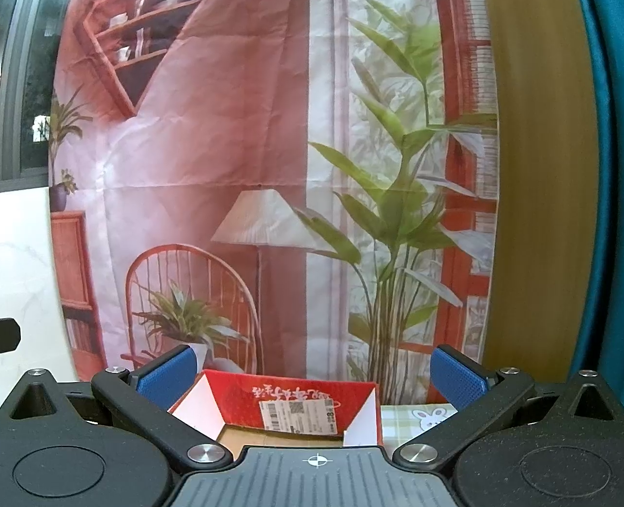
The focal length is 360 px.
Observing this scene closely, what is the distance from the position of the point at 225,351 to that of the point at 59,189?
73.4cm

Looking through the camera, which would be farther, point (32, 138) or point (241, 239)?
point (32, 138)

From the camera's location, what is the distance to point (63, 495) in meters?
0.036

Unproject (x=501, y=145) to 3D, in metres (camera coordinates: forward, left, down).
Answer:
(0.643, -0.387, -0.224)

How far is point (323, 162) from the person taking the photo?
728 mm

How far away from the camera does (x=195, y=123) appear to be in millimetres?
779

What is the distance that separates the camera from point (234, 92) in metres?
0.743

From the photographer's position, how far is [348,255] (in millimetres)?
753

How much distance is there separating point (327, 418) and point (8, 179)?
55.26 inches

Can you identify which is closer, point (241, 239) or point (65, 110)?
point (241, 239)

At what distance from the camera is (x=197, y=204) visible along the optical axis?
2.678 feet

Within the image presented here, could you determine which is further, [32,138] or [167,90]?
[32,138]

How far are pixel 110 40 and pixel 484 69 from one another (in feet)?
3.232

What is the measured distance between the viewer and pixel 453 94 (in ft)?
2.094

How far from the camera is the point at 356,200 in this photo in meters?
0.728

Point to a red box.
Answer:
[301,401]

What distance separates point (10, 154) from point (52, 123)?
34.9 cm

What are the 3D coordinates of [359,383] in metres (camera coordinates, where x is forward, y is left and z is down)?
(0.570, -0.079, 0.216)
